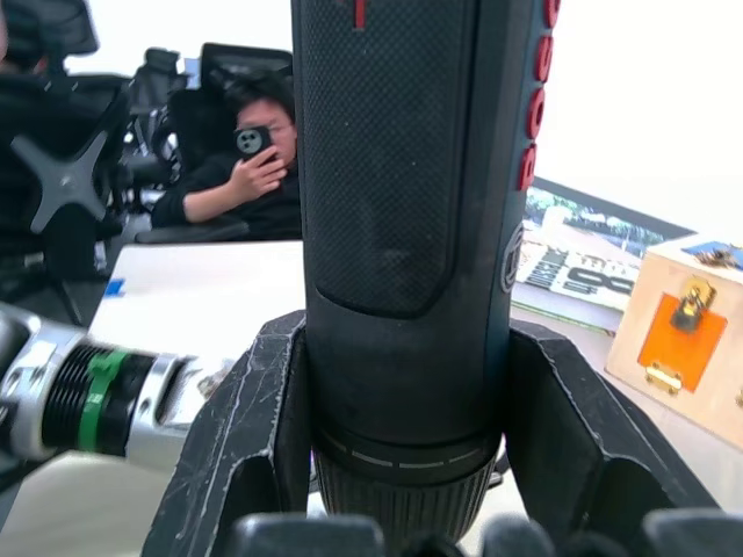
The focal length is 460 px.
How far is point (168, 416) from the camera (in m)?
0.221
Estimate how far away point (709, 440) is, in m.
0.368
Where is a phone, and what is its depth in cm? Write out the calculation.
Pixel: (251, 139)
Endpoints: (236, 146), (270, 135)
Apparent size = sqrt((270 - 236)**2 + (146 - 135)**2) = 36 px
Actual size ~ 7.7 cm
Depth = focal length * actual size / apparent size = 460 * 7.7 / 36 = 98.4 cm
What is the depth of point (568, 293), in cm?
52.8
